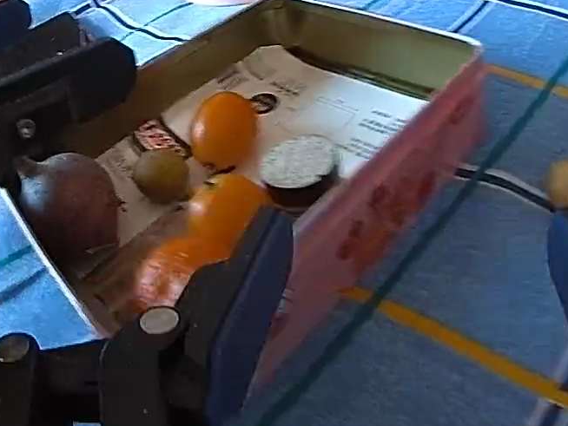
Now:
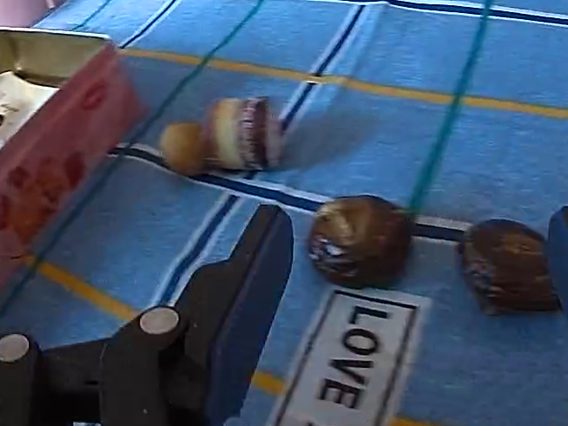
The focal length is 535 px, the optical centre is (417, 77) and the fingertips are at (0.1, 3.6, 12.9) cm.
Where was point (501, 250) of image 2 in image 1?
out of view
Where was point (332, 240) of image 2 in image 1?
out of view
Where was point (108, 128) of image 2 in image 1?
[459, 147]
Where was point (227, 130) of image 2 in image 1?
out of view
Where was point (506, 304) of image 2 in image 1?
out of view
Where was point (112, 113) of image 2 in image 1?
[466, 130]
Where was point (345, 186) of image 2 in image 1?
out of view
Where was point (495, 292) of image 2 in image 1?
out of view
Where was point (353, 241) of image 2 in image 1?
out of view
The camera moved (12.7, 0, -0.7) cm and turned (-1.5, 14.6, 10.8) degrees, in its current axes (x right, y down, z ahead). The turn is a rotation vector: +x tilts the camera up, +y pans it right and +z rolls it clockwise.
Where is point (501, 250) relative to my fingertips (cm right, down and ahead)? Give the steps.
In image 1: out of view, so can't triangulate
Depth by eye ≈ 16.5 cm
Right of the camera ≈ 2.7 cm
Down from the camera ≈ 5.6 cm
Offset = (right, down, depth) - fingertips = (2.7, 5.6, 16.5) - (0.1, 3.6, 12.9) = (2.6, 2.0, 3.6) cm
Would closing now pinch that exact spot? no
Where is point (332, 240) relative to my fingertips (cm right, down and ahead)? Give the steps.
In image 1: out of view, so can't triangulate
Depth by eye ≈ 17.7 cm
Right of the camera ≈ -2.9 cm
Down from the camera ≈ 5.7 cm
Offset = (right, down, depth) - fingertips = (-2.9, 5.7, 17.7) - (0.1, 3.6, 12.9) = (-3.0, 2.1, 4.8) cm
Would closing now pinch that exact spot? no
